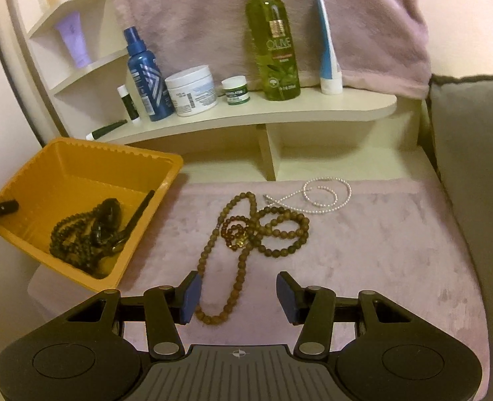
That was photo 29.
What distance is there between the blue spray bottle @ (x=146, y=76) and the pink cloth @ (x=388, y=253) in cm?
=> 36.9
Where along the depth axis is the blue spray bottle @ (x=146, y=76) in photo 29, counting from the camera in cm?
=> 29.9
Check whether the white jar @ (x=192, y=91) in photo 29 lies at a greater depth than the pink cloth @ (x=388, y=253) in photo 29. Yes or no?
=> yes
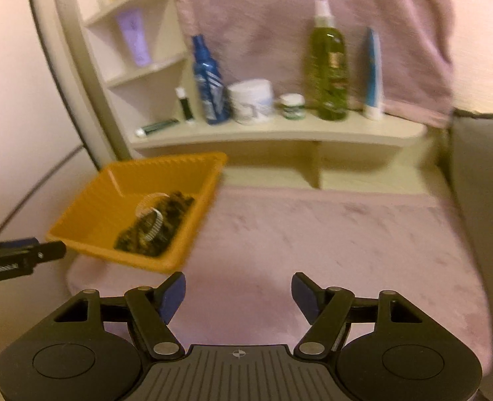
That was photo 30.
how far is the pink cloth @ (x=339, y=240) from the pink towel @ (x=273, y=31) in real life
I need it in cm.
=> 31.0
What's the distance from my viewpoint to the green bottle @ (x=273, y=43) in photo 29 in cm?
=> 23.9
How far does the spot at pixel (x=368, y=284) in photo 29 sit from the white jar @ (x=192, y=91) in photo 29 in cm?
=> 29.8
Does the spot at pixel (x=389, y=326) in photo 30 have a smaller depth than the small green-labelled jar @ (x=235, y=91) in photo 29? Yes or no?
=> yes
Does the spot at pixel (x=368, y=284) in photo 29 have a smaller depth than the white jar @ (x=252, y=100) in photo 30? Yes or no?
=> yes
